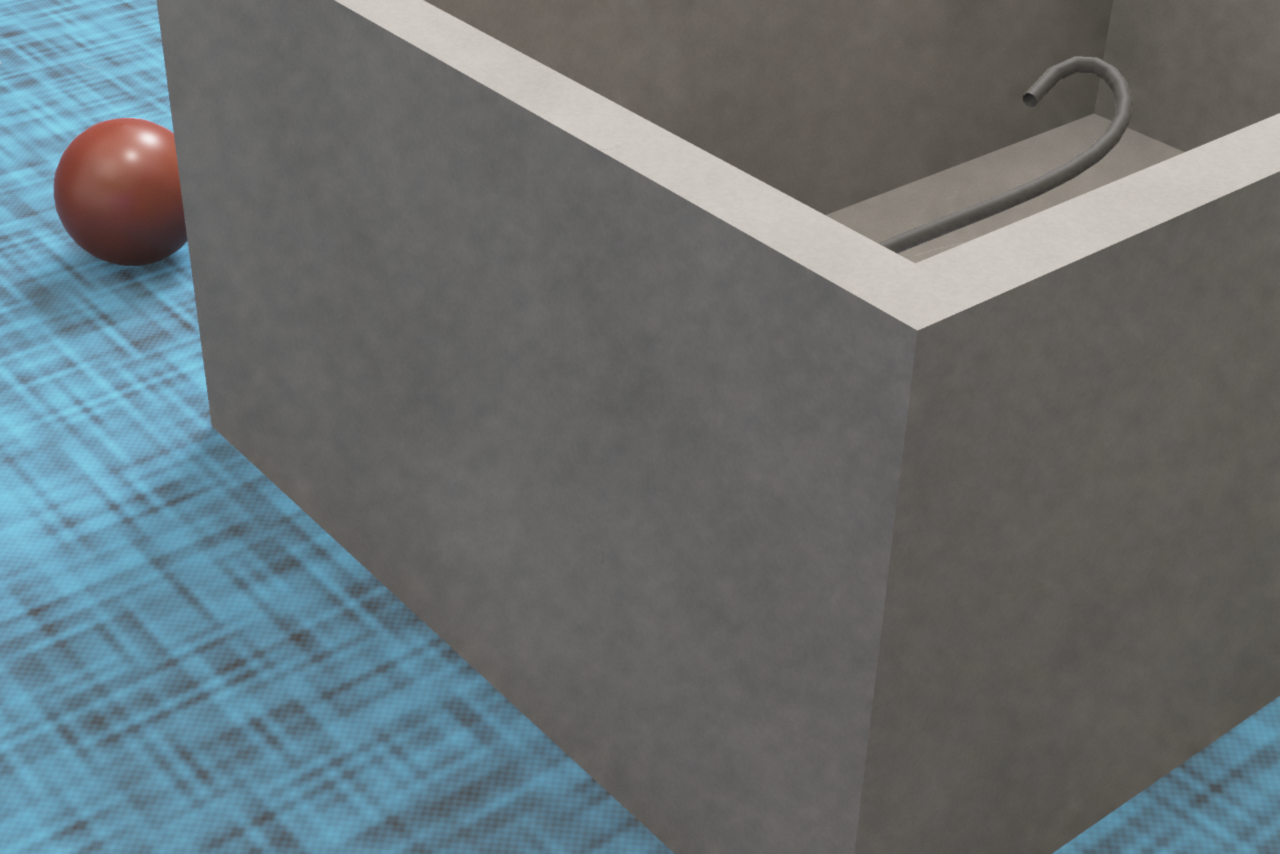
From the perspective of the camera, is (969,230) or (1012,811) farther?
(969,230)

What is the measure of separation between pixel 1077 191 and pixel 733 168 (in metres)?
0.283

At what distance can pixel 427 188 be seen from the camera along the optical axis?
298mm

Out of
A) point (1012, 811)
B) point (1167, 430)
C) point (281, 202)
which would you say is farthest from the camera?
point (281, 202)

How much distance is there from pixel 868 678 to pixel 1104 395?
5.0 centimetres

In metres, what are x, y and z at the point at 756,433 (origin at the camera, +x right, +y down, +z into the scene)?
(0.016, 0.001, 0.250)

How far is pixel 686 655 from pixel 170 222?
8.96 inches

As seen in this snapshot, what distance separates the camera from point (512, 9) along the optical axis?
39.8cm

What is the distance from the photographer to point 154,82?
568 millimetres

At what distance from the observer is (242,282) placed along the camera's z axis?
0.371m

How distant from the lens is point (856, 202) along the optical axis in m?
0.503

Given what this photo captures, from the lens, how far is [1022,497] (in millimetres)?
251

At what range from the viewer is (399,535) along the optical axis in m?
0.353

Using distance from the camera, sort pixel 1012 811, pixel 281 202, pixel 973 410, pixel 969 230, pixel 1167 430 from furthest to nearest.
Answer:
pixel 969 230, pixel 281 202, pixel 1012 811, pixel 1167 430, pixel 973 410

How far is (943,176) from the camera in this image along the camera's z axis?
51.8cm

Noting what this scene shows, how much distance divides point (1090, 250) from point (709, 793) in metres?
0.109

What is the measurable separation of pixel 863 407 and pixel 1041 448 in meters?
0.032

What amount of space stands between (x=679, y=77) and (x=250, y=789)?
0.668ft

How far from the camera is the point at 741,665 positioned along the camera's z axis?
27.3 cm

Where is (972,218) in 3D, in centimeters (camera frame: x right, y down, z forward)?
(7.1, -4.5, 39.7)

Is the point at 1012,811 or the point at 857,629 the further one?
the point at 1012,811

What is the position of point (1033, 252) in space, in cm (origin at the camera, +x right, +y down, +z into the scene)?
(5.0, -2.2, 23.4)
